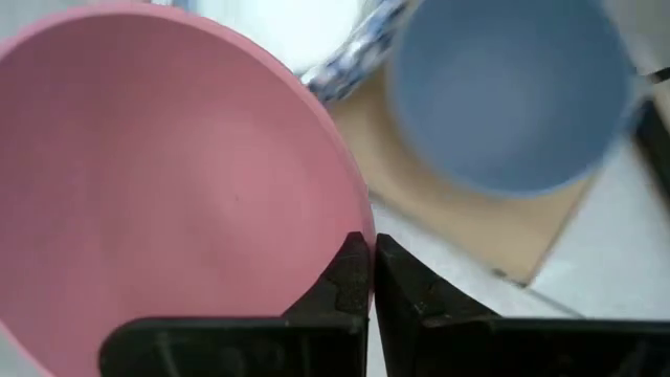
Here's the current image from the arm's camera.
### Please tell me the depth of the spot at [164, 138] as seen from the camera.
1: 464 mm
2: 78 mm
3: 141 mm
4: 256 mm
3

### Could you estimate how far the spot at [634, 337] is from the camera?
1: 72 mm
2: 34 mm
2

### More than 600 mm between the camera and the spot at [493, 296]?
1: Yes
2: No
2

### Distance of the spot at [198, 228] from the lens?
1: 155 mm
2: 234 mm
1

### does the spot at [526, 211] sit further than 600 mm away from the lens
1: No
2: Yes
1

### Depth to the spot at [561, 314], please.
1: 175 mm
2: 308 mm
3: 542 mm
4: 100 mm
2

